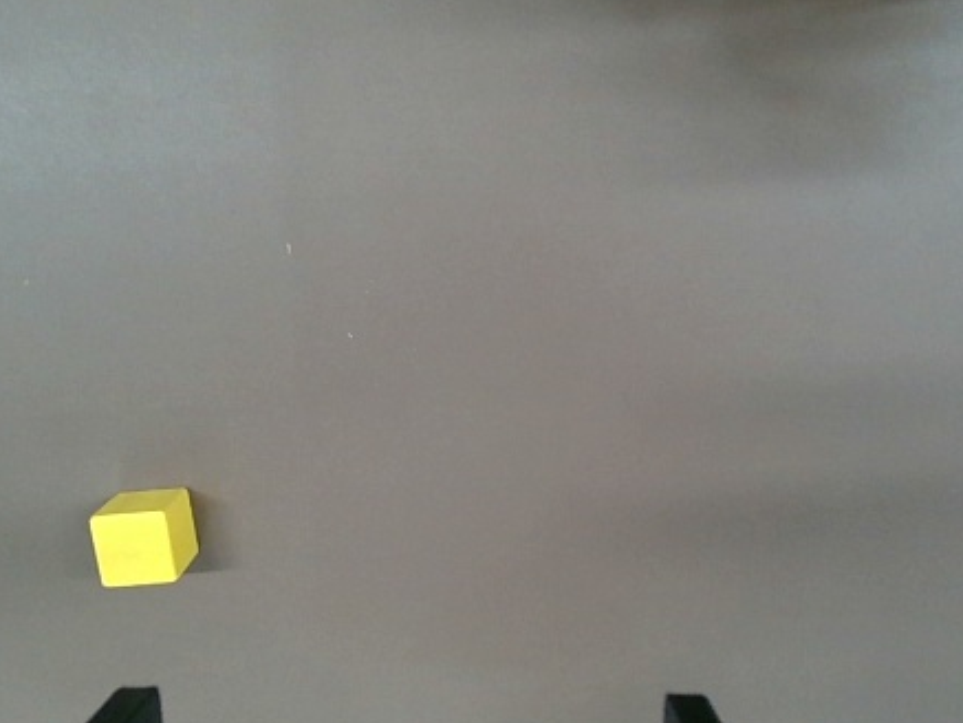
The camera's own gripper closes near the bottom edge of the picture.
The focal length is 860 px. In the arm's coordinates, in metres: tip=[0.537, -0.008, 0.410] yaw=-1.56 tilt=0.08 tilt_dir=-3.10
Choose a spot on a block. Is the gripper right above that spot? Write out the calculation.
Block: at (144, 536)
Where the gripper would land: (452, 372)
Gap right in the picture ≈ -0.196 m
Gap up in the picture ≈ -0.094 m
Picture right, in the arm's axes = (cos(yaw), sin(yaw)) = (cos(-1.56), sin(-1.56)) = (0.011, -1.000)
Picture up, in the arm's axes = (-sin(yaw), cos(yaw)) = (1.000, 0.011)
Move = gap right × picture right + gap up × picture up = -0.196 × (0.011, -1.000) + (-0.094) × (1.000, 0.011) = (-0.096, 0.195) m
Goal = tip + move = (0.537, -0.008) + (-0.096, 0.195) = (0.441, 0.187) m
Length of the move = √((-0.096)² + 0.195²) = 0.217 m
Lined up (within 0.02 m)? 0.217 ≥ 0.02, so no
